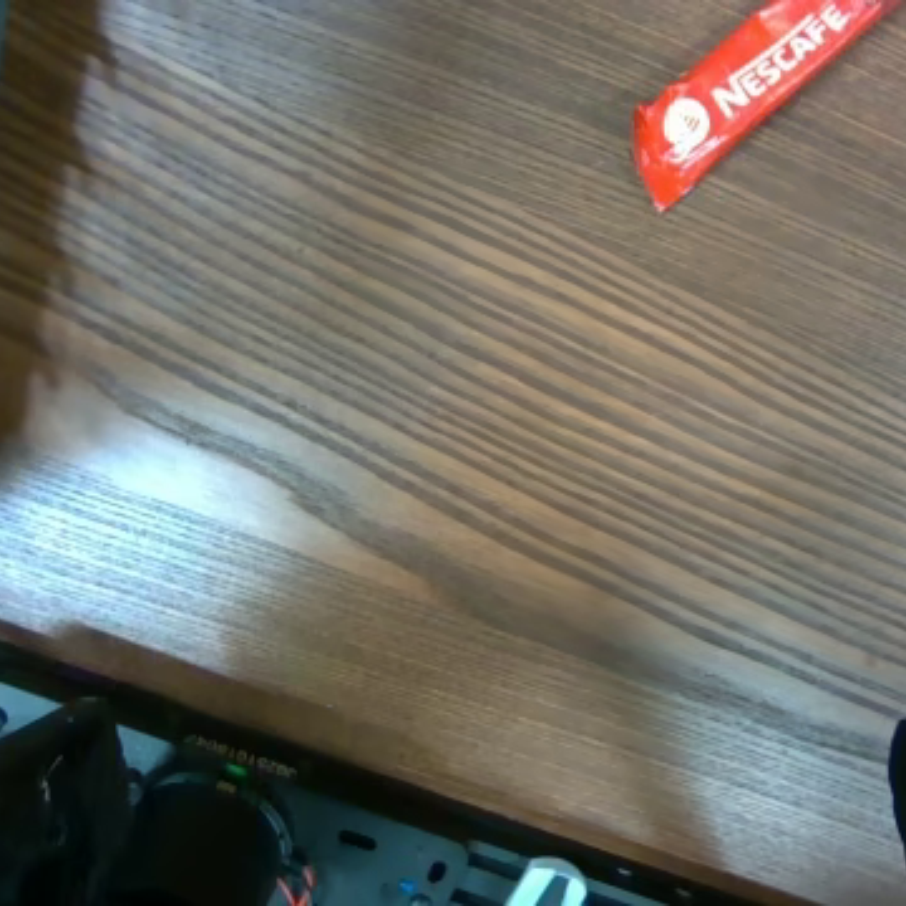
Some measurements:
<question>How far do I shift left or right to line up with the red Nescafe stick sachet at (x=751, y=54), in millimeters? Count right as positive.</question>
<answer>75</answer>
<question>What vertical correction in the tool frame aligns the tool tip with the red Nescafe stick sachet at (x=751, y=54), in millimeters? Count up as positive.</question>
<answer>73</answer>
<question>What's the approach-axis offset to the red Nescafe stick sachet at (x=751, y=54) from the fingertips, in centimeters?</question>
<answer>22.3</answer>
